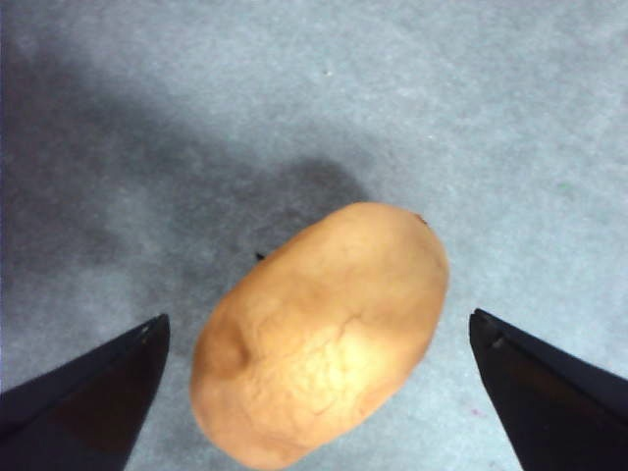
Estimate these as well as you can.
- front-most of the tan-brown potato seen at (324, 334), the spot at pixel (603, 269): The tan-brown potato seen at (324, 334)
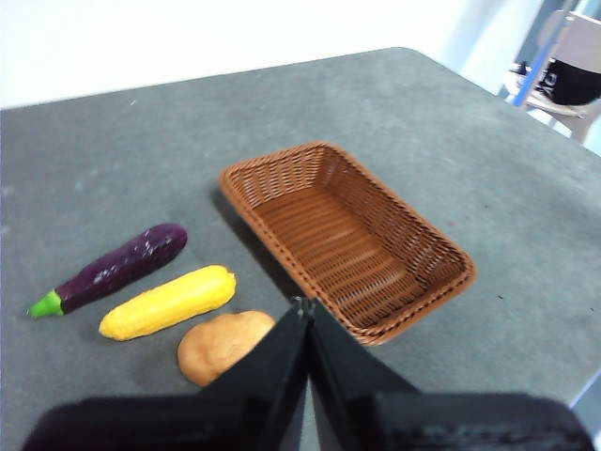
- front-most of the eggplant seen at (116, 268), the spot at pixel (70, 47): The eggplant seen at (116, 268)
